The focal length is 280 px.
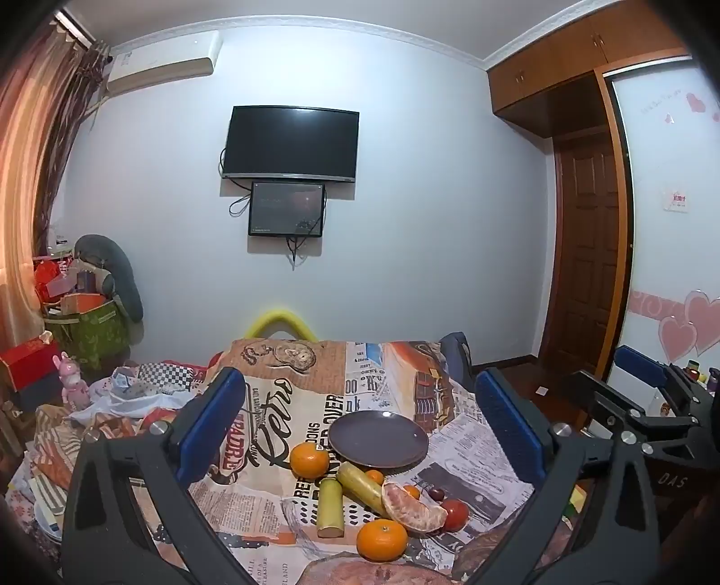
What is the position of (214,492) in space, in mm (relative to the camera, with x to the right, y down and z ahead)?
(-224, 311, 294)

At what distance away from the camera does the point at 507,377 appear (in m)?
1.90

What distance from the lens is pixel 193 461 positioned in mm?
60

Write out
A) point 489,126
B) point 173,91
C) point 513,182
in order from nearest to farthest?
point 173,91 < point 489,126 < point 513,182

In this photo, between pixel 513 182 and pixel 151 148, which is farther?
pixel 513 182

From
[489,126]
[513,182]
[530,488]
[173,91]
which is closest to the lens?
[530,488]

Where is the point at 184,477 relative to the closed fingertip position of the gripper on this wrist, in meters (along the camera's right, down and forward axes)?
(-0.050, 0.019, -0.077)

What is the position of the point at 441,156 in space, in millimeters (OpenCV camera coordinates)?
(523, -863, 1588)

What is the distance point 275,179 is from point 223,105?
0.62 metres

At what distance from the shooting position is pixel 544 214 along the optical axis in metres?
1.90

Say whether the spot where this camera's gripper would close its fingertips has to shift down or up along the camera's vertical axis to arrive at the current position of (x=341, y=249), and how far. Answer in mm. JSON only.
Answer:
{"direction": "up", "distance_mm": 263}

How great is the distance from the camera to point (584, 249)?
159.1 cm

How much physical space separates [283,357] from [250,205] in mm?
918

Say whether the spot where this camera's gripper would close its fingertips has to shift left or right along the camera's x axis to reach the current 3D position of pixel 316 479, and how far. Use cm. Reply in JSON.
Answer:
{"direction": "left", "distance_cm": 7.2}

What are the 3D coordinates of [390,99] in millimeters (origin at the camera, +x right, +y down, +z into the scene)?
(189, -1205, 1436)

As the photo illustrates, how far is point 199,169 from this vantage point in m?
1.25

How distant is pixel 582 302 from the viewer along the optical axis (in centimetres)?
161.7

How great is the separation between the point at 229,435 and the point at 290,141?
1385 millimetres

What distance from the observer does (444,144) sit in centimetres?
157.8

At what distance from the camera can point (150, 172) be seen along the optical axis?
3.813 ft

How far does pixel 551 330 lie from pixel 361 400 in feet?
6.78

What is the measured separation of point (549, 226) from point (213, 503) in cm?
260.5

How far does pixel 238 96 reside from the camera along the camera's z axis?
1.22 metres

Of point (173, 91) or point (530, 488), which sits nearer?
point (530, 488)

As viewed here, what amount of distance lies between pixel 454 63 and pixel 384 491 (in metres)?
2.40

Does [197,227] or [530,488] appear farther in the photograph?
[197,227]

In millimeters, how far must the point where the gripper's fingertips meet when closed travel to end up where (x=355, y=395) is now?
571
